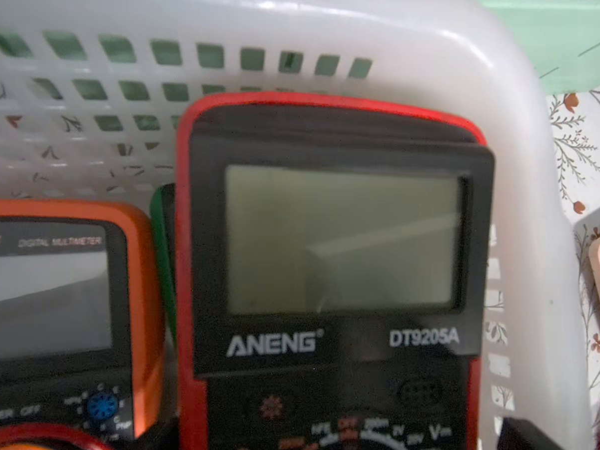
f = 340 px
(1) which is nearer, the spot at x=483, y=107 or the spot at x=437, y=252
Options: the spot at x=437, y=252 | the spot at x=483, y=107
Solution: the spot at x=437, y=252
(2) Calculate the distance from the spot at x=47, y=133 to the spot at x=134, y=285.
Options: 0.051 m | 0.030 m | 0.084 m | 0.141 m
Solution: 0.051 m
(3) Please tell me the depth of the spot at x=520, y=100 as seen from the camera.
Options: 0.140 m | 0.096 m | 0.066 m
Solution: 0.096 m
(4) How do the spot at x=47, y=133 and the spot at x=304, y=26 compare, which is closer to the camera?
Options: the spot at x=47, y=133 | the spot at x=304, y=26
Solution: the spot at x=304, y=26
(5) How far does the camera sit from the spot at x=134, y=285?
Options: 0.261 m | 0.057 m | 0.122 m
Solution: 0.122 m
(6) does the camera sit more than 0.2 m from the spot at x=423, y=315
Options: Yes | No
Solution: No
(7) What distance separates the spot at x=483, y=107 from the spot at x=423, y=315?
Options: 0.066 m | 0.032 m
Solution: 0.066 m
